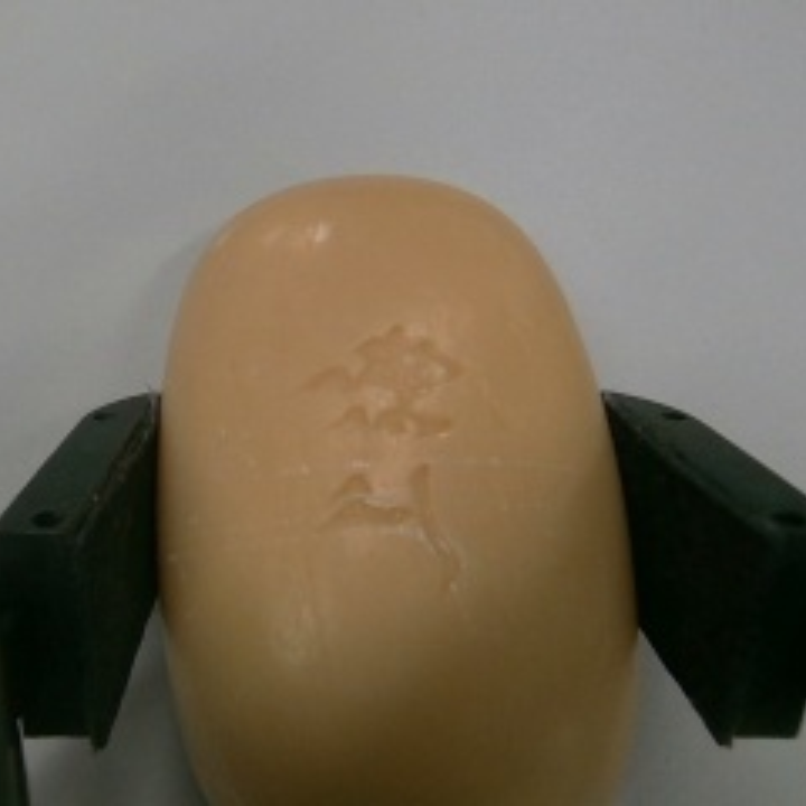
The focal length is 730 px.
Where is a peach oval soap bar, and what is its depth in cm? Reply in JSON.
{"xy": [397, 582], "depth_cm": 6.9}
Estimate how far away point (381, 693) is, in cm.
6.7
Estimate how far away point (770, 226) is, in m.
0.124
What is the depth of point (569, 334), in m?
0.087
